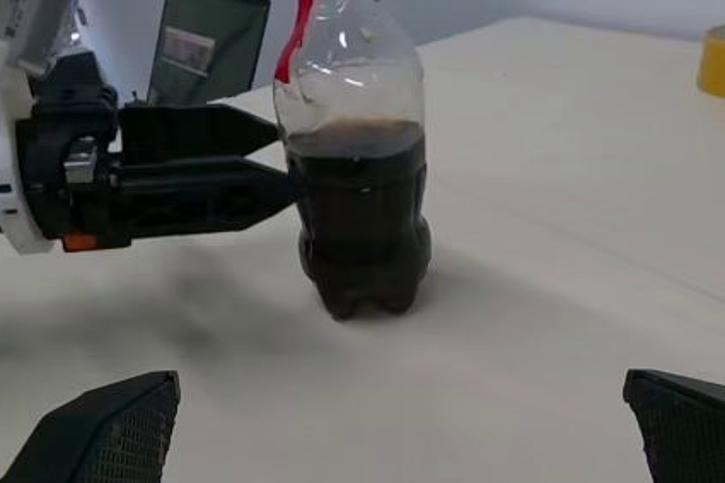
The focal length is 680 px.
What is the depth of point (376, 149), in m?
0.260
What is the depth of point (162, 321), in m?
0.321
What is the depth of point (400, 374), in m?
0.268
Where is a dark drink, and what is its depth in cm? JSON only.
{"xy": [360, 169], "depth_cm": 26.3}
